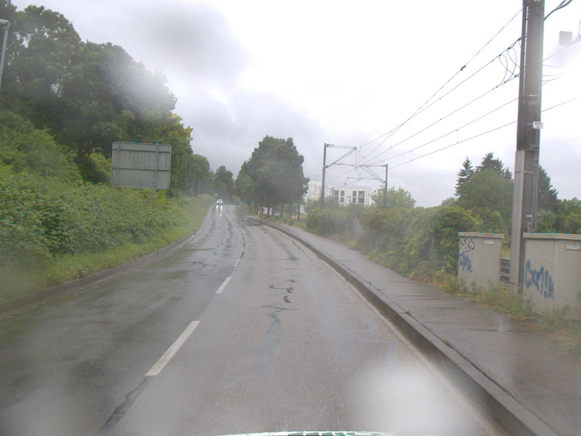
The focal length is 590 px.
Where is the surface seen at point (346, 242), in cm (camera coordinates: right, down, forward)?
(268, 113, 2809)

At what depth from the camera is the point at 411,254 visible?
14280 millimetres

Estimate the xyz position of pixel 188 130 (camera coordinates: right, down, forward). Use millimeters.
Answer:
(-13763, -11319, 79521)

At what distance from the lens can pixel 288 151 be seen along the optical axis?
75.5 m

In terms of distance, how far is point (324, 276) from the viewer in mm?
14946

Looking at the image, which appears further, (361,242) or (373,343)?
(361,242)

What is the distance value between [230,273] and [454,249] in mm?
5799

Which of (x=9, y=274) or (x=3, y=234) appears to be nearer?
(x=9, y=274)

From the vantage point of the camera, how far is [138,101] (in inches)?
1858

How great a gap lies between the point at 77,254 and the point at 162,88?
60.6m

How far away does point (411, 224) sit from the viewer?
15.7 metres

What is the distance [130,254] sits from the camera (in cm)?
1747

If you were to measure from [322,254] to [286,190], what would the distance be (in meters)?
53.4

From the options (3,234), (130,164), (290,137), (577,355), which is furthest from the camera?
(290,137)

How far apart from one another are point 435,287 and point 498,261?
1502mm

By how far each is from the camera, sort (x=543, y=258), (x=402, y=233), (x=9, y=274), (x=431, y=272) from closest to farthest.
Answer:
(x=543, y=258)
(x=9, y=274)
(x=431, y=272)
(x=402, y=233)

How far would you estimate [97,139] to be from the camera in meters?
44.2

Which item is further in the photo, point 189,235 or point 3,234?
point 189,235

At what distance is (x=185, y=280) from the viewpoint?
1398cm

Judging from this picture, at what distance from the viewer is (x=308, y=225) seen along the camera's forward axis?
4451 cm

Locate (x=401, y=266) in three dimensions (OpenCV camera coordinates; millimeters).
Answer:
(2808, 1162, 14726)

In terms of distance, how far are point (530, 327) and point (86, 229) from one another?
36.3 feet

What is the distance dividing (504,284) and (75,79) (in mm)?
36561
